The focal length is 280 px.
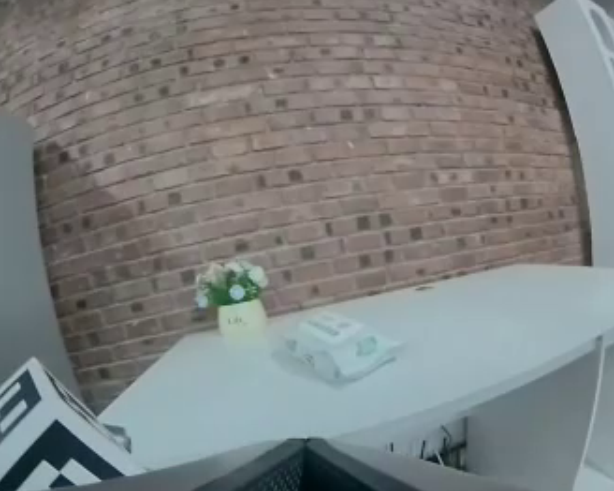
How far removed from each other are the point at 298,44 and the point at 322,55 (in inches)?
3.41

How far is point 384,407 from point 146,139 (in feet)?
2.977

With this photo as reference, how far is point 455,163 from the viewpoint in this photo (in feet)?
3.048

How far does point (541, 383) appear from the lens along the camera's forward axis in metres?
0.477

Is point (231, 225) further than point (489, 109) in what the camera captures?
No

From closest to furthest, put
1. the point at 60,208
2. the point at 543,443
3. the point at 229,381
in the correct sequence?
the point at 229,381
the point at 543,443
the point at 60,208

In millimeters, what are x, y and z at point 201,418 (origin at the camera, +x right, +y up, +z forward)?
(-129, -202, 286)

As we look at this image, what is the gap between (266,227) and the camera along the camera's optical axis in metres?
0.823

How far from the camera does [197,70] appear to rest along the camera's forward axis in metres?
0.812

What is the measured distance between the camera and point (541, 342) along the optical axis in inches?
11.72

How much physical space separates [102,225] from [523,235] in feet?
4.829

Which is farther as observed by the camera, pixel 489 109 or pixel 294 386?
pixel 489 109

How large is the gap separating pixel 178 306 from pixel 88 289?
0.293m

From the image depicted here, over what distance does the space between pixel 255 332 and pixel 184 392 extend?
0.975ft

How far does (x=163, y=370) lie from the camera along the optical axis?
0.483m

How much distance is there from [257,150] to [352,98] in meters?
0.352

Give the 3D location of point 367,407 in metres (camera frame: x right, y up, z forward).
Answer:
(0.063, -0.165, 0.256)

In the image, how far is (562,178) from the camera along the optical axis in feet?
3.358

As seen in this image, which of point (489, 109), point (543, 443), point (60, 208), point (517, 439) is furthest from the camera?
point (489, 109)

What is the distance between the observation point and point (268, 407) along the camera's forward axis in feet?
0.964

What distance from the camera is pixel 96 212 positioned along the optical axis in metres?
0.749

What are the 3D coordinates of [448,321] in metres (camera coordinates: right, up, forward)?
(0.258, -0.132, 0.468)
